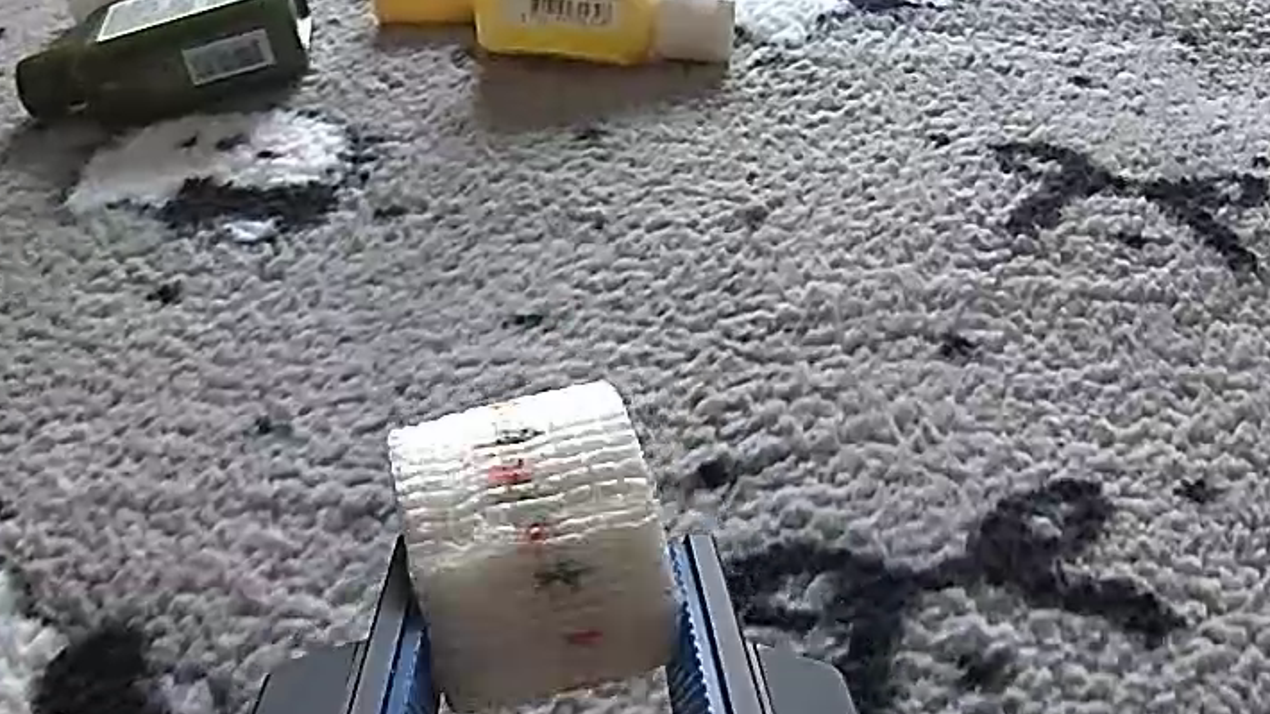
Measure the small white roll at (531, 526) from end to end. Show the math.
Real size: about 3.3 cm
Edge pixels: (501, 403), (572, 691)
Size in pixels = sqrt((572 - 501)^2 + (691 - 403)^2) = 297 px
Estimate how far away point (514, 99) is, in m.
0.339
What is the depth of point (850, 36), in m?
0.344
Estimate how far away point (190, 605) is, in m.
0.207
